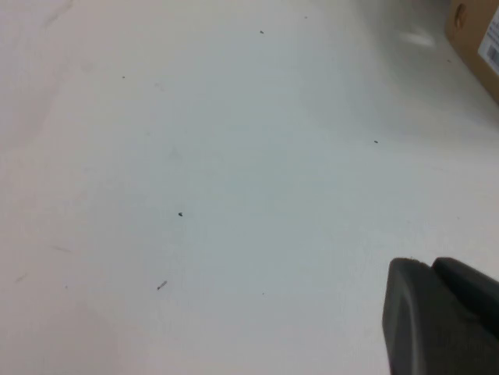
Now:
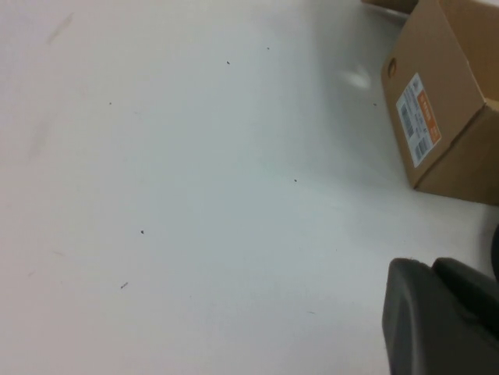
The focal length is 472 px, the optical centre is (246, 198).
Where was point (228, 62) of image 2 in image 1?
[261, 32]
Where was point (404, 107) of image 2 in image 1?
[491, 49]
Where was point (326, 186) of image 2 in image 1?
[415, 145]
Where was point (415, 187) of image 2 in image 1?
out of view
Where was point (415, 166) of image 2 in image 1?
out of view
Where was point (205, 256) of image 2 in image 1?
[272, 238]
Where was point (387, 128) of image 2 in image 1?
[471, 82]
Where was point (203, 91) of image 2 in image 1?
[237, 60]
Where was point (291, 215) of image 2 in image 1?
[378, 180]
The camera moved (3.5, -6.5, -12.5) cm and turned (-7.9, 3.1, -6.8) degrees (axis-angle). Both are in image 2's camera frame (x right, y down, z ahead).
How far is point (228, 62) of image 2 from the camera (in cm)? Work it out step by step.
Same point in image 1: (261, 32)
Lens distortion: small
With the camera's turn undone = (261, 32) rotated by (7.9, -3.1, 6.8) degrees = (260, -43)
Disparity in y = -43 - 62 = -105 px
Pixels from centre = -43 - 198 = -241 px
Depth = (focal length × move down - pixels from centre × move ahead) / disparity = (472 × (-6.5) - (-241) × (-12.5)) / (-105) = (-3068 - 3012.5) / (-105) = -6080.5 / (-105) = 57.9 cm
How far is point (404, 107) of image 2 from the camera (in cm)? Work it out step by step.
Same point in image 1: (491, 49)
Lens distortion: small
With the camera's turn undone = (491, 49) rotated by (7.9, -3.1, 6.8) degrees = (491, 9)
Disparity in y = 9 - 107 = -98 px
Pixels from centre = 9 - 198 = -189 px
Depth = (focal length × move down - pixels from centre × move ahead) / disparity = (472 × (-6.5) - (-189) × (-12.5)) / (-98) = (-3068 - 2362.5) / (-98) = -5430.5 / (-98) = 55.4 cm
